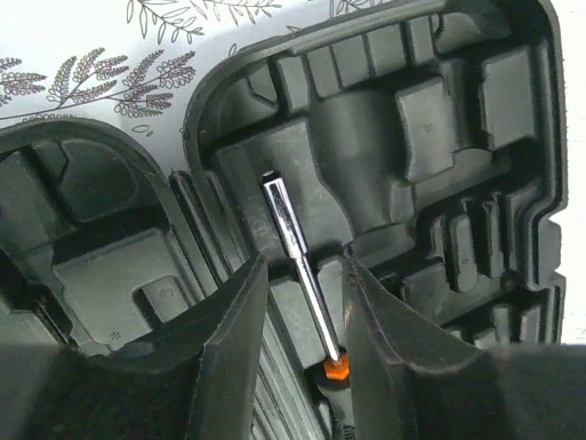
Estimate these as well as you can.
Prompt: The point at (386, 305) or the point at (423, 150), which one's closer?
Response: point at (386, 305)

Prompt: Distance of the point at (339, 255) from the lens (millimetres)? A rough figure will do.
Response: 183

Prompt: So which is further, the point at (576, 244) or the point at (319, 32)?
Response: point at (576, 244)

Prompt: Which is the more distant of the point at (163, 412) and the point at (122, 239)?
Response: point at (122, 239)

Prompt: What is the direct line distance between the point at (423, 150) and the point at (163, 412) (millimetres)? A rough figure will do.
Response: 141

